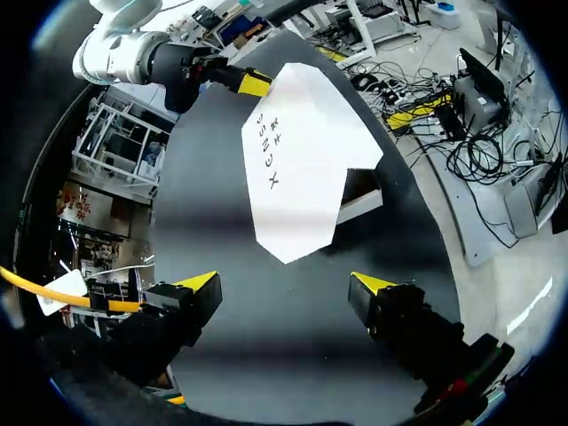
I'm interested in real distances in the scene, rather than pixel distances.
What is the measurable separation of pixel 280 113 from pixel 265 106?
0.051m

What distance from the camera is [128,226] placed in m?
2.857

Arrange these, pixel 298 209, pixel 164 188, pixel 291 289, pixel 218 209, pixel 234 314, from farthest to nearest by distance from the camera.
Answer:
1. pixel 164 188
2. pixel 218 209
3. pixel 234 314
4. pixel 291 289
5. pixel 298 209

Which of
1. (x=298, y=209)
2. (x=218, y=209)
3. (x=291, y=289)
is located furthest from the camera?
(x=218, y=209)

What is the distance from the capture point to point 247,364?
218 mm

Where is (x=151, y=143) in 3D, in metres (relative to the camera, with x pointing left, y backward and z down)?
(2.451, -2.632, -1.191)

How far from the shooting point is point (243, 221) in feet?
0.940

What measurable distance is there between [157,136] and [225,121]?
347.5 cm

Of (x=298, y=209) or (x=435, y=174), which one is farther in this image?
(x=435, y=174)

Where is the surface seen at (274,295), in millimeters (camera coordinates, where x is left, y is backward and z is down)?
(14, -225, 114)

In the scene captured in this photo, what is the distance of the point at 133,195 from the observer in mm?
2593

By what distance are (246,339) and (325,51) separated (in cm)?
216.3

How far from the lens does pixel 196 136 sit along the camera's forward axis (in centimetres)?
49.1

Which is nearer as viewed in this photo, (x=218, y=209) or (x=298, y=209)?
(x=298, y=209)

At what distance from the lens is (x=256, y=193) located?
0.219 meters

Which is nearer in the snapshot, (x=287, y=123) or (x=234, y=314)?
(x=287, y=123)

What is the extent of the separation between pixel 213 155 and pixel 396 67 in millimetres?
1513

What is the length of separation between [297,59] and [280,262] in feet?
1.374

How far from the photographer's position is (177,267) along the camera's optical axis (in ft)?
1.254

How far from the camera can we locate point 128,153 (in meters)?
2.173

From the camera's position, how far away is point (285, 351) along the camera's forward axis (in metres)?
0.195

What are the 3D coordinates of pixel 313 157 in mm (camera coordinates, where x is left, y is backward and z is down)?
(-22, -141, -40)

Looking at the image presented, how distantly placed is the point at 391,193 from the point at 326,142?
10.2cm
